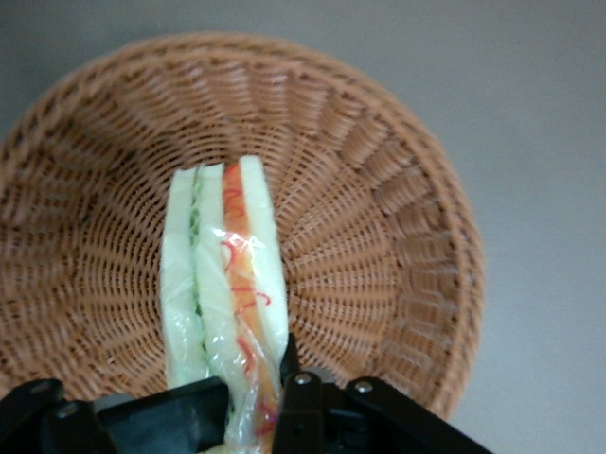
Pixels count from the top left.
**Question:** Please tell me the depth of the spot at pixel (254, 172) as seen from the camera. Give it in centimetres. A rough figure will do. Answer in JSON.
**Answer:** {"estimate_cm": 18}

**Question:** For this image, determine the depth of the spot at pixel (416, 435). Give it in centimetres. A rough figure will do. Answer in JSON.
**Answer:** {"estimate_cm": 9}

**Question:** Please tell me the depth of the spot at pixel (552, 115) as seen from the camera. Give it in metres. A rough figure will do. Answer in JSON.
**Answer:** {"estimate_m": 0.26}

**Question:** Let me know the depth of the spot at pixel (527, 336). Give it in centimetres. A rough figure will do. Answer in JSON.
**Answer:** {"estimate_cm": 27}

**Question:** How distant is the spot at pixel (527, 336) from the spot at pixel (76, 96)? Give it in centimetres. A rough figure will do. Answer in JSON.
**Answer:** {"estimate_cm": 34}

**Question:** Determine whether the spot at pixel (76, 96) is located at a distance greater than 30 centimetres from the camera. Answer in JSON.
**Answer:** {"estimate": false}

